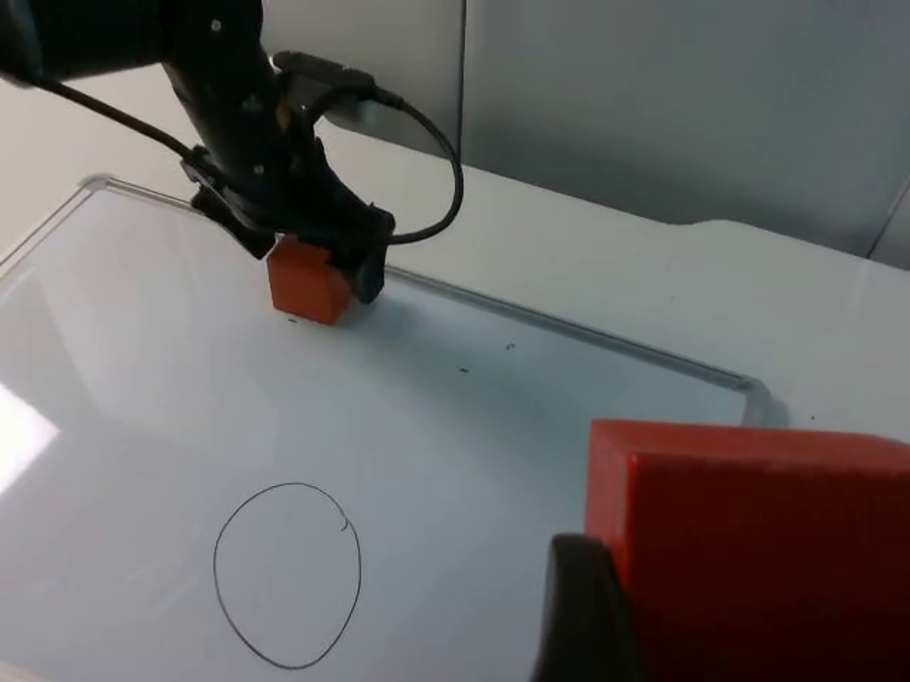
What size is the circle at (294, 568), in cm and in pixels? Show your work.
Real size ≈ 9.4 cm
Edges: (233, 630), (346, 518)
Size in the image = √((346 − 233)² + (630 − 518)²) = 159 px
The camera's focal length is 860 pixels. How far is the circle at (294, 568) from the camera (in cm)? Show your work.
Depth = focal length × real size / size in the image = 860 × 9.4 / 159 = 50.8 cm
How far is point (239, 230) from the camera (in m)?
0.599
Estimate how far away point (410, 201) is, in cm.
77.4
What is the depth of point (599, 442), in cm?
13.5
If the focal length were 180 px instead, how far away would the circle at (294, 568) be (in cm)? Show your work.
Depth = focal length × real size / size in the image = 180 × 9.4 / 159 = 10.6 cm
